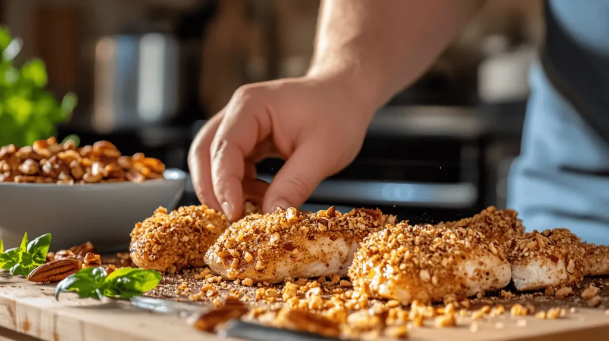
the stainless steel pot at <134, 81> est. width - 226mm.
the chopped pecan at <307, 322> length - 33mm.
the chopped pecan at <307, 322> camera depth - 543mm.
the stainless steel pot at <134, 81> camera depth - 2178mm.
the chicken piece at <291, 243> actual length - 124mm.
